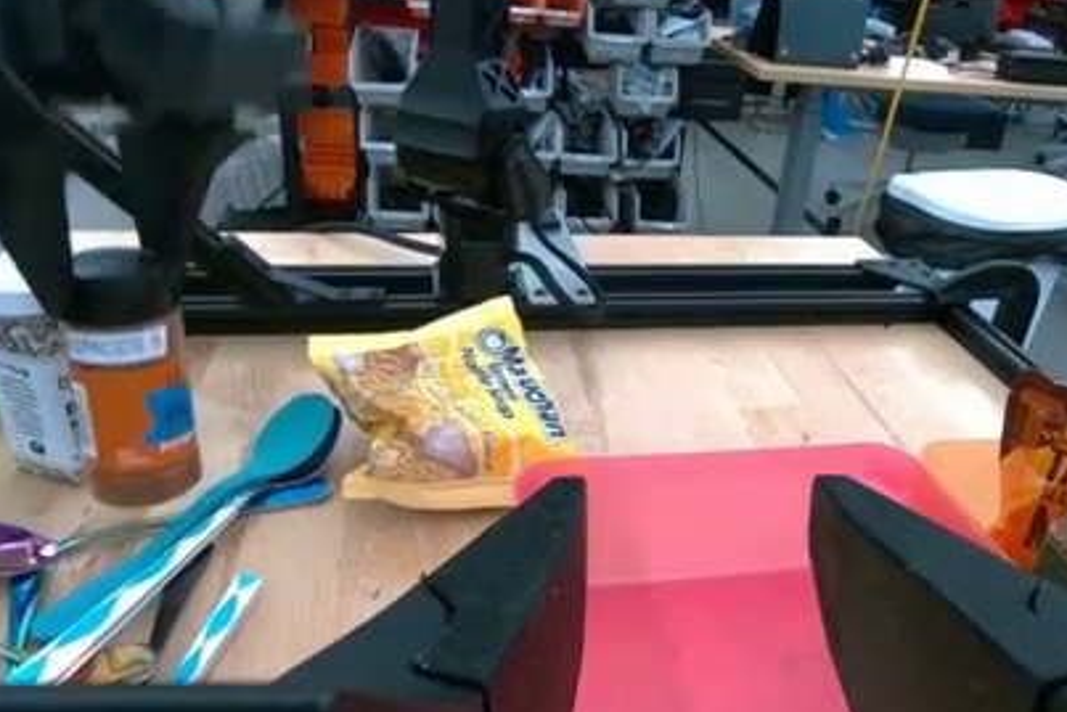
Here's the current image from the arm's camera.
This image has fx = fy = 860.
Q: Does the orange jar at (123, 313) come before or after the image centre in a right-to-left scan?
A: After
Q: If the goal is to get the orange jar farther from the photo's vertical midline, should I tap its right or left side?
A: Right
